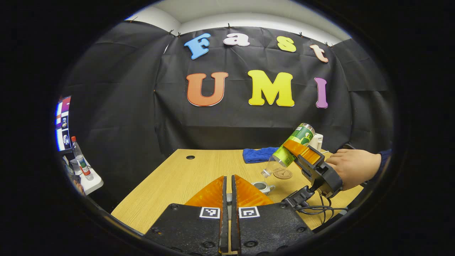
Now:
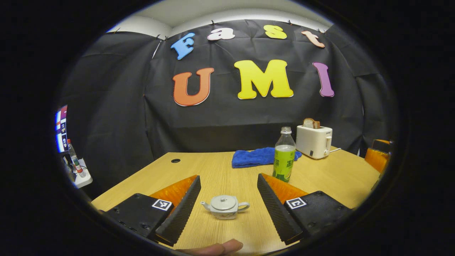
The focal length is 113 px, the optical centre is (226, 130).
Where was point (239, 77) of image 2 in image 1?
[251, 85]
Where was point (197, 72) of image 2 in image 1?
[212, 74]
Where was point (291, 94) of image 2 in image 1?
[292, 104]
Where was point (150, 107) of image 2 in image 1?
[161, 104]
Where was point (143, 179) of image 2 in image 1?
[165, 178]
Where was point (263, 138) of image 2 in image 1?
[267, 139]
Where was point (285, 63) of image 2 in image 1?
[291, 76]
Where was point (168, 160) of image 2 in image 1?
[182, 157]
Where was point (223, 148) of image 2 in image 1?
[231, 146]
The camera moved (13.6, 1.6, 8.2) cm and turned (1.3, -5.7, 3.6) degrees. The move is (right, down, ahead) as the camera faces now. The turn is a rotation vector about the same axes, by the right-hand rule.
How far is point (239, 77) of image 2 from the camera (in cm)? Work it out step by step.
Match in image 1: (251, 85)
Lens distortion: too large to triangulate
Depth ~ 60.4 cm
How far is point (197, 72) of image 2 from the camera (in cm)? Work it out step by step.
Match in image 1: (212, 74)
Lens distortion: too large to triangulate
Depth ~ 65.7 cm
